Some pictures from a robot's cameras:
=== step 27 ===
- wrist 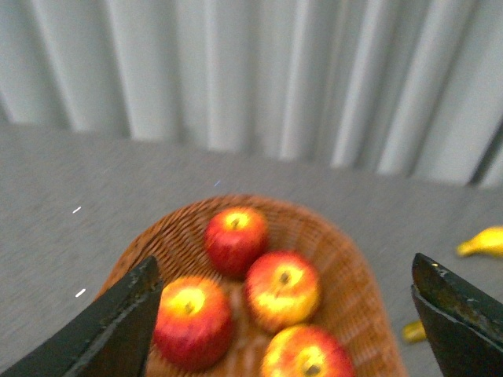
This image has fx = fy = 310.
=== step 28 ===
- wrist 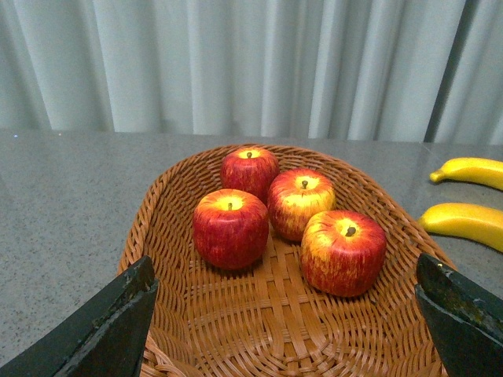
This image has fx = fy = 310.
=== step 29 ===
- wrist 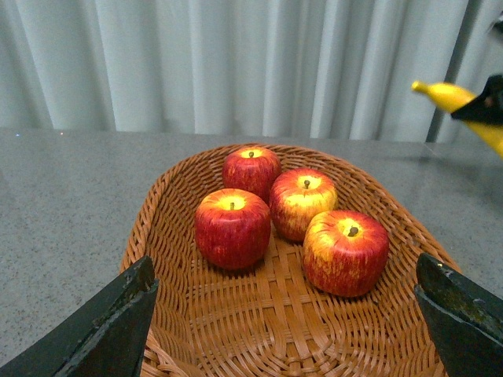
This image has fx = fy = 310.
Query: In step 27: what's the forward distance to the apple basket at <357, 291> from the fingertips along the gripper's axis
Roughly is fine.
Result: The axial distance from the jaws to the apple basket at <357, 291> is 12 centimetres.
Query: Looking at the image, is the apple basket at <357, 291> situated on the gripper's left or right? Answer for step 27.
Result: Relative to my fingers, the apple basket at <357, 291> is on my right.
